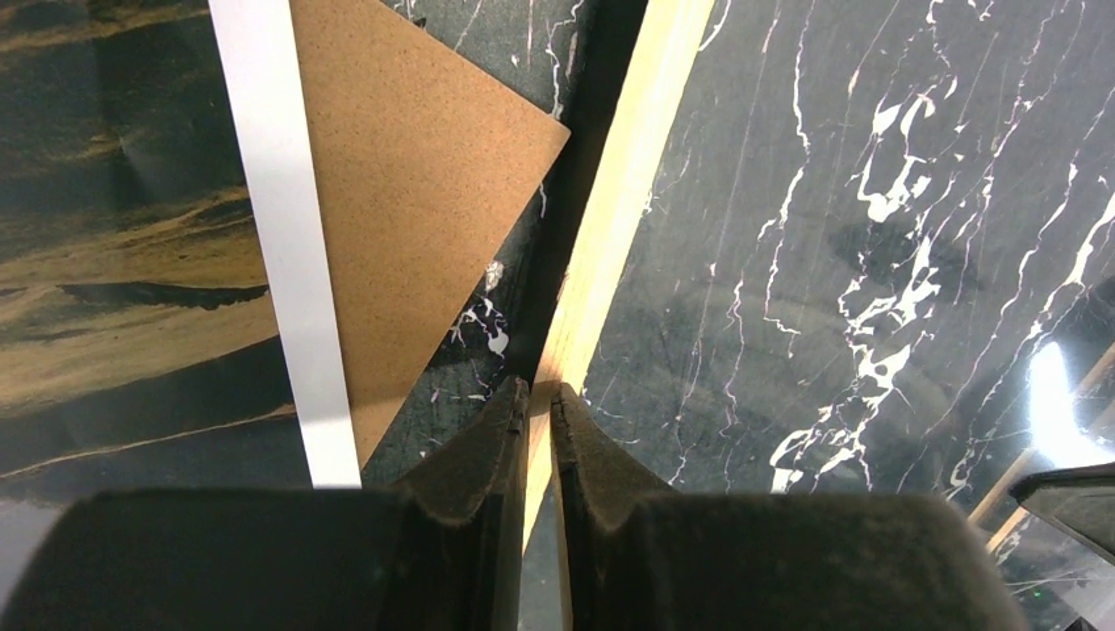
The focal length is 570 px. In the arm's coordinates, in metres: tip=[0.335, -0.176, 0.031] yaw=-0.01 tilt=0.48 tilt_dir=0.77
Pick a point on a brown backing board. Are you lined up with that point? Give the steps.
Brown backing board: pixel (435, 147)
Spot straight below the gripper: (519, 355)
Offset right in the image ≈ -0.019 m
Offset up in the image ≈ 0.062 m
Image right, in the arm's axes = (cos(yaw), sin(yaw)) = (cos(-0.01), sin(-0.01)) = (1.000, -0.010)
Image up, in the arm's axes = (-sin(yaw), cos(yaw)) = (0.010, 1.000)
Move = offset right * image right + offset up * image up = -0.019 * (1.000, -0.010) + 0.062 * (0.010, 1.000) = (-0.018, 0.062) m
Target = tip + move = (0.335, -0.176) + (-0.018, 0.062) = (0.317, -0.114) m
Distance to move = sqrt((-0.018)^2 + 0.062^2) = 0.065 m
Lined up (within 0.02 m)? 0.065 >= 0.02, so no
